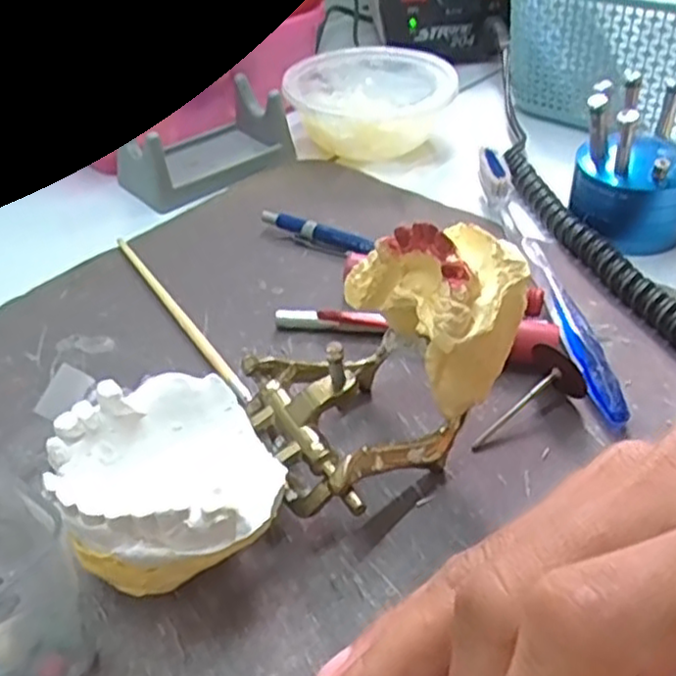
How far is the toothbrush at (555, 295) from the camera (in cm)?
32.4
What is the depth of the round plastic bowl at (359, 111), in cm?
44.9
